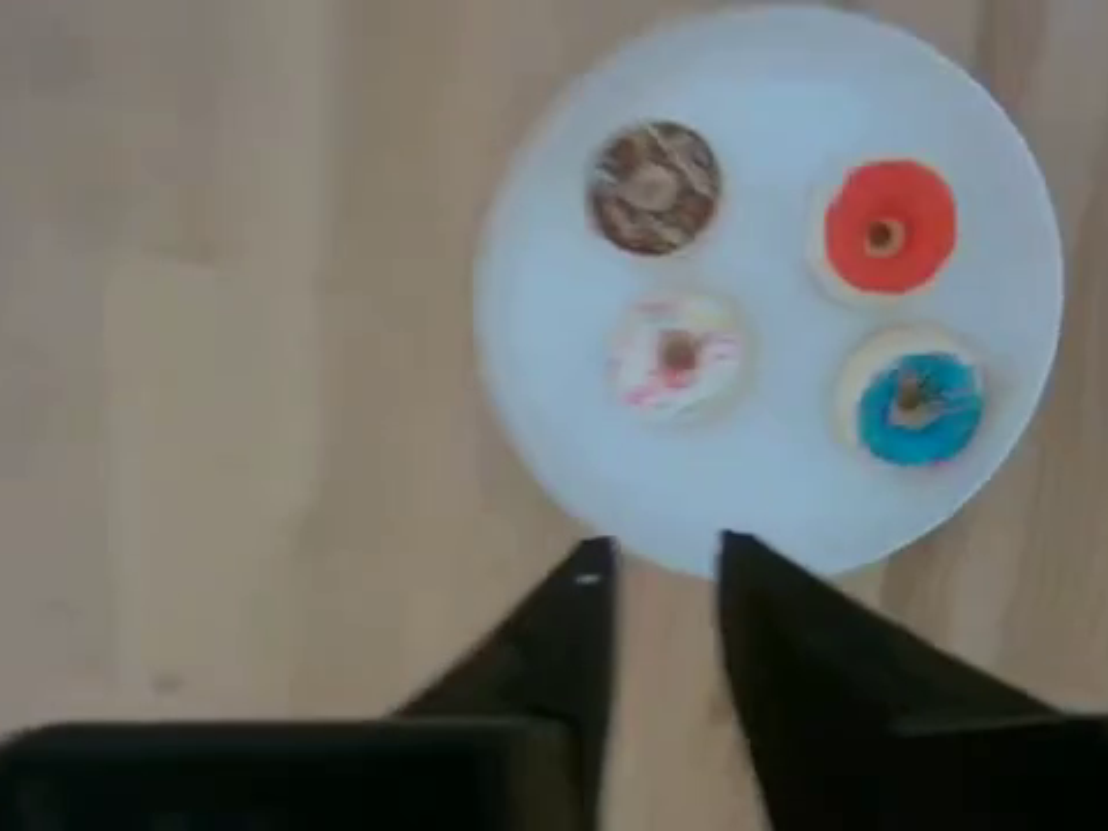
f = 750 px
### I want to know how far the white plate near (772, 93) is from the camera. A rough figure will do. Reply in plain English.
In this image, the depth of the white plate near (772, 93) is roughly 25 centimetres.

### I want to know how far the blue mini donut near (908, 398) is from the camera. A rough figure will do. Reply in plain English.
In this image, the depth of the blue mini donut near (908, 398) is roughly 26 centimetres.

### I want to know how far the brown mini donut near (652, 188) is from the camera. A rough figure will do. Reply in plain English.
In this image, the depth of the brown mini donut near (652, 188) is roughly 26 centimetres.

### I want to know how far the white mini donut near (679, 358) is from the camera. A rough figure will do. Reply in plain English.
In this image, the depth of the white mini donut near (679, 358) is roughly 27 centimetres.

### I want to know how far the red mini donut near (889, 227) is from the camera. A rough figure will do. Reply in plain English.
In this image, the depth of the red mini donut near (889, 227) is roughly 25 centimetres.

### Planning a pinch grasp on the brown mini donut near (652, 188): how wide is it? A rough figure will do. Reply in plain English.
In reality, the brown mini donut near (652, 188) is 4 centimetres wide.

